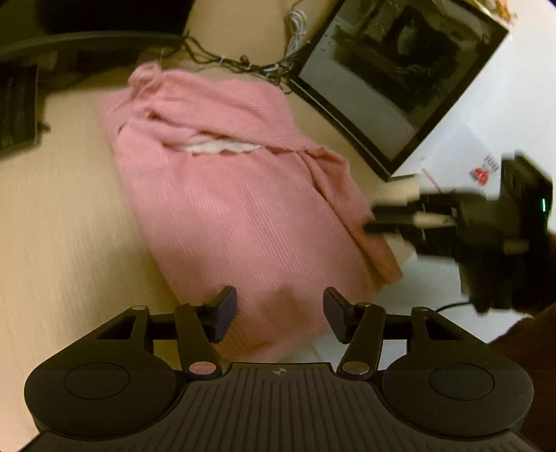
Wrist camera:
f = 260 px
Out of point 208,381 and point 104,317, which is closer in?
Answer: Point 208,381.
camera to point 456,175 distance pls
Answer: 50.9 cm.
Checking: how far is point 377,162 from my camera right now?
Answer: 46.9 cm.
So how far away from us is point 133,266 in this picture?
Answer: 15.9 cm.
In this picture, how far from the camera is point 408,93?
Answer: 38.5 cm.
